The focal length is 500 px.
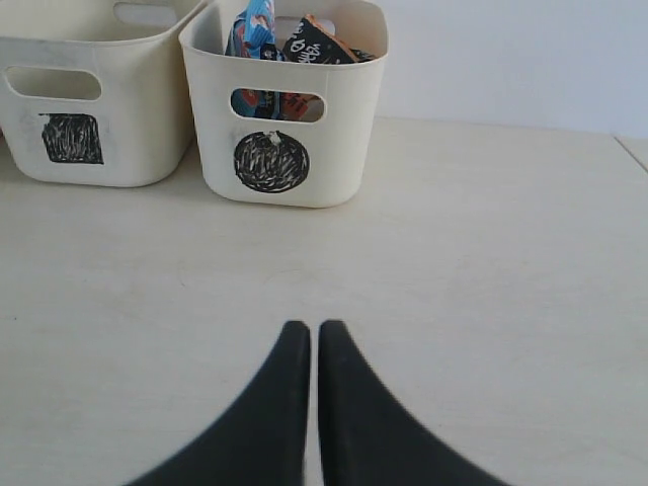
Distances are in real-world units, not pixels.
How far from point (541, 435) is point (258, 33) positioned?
0.358 m

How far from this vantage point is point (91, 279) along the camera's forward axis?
15.10 inches

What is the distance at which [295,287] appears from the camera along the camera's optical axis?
1.277 feet

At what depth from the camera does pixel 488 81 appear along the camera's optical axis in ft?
2.043

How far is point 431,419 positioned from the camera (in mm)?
303

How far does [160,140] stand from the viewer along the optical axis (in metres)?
0.487

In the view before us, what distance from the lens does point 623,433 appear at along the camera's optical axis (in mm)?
303

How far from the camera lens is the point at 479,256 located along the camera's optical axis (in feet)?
1.424

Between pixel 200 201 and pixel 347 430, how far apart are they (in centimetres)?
42.5

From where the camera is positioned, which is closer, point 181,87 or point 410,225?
point 410,225

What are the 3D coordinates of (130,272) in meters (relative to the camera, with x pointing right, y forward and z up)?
(-0.151, 0.392, -0.040)

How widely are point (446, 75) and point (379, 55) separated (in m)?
0.187

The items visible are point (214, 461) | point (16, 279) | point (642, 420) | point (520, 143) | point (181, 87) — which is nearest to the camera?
point (214, 461)

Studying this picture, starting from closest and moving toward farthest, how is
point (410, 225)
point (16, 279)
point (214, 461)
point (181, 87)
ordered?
point (214, 461) → point (16, 279) → point (410, 225) → point (181, 87)

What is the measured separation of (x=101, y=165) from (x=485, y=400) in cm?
37.8

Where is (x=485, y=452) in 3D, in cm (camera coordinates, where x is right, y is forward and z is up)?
(9.3, 28.8, -13.2)

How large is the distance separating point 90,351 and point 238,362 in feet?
0.318

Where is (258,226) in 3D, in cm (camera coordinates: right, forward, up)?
(-5.8, 45.1, -0.4)

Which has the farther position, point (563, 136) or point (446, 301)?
point (563, 136)

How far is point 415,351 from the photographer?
0.344m

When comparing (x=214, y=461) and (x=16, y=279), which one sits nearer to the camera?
(x=214, y=461)

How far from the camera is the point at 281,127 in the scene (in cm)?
41.8

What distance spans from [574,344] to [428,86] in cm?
38.0
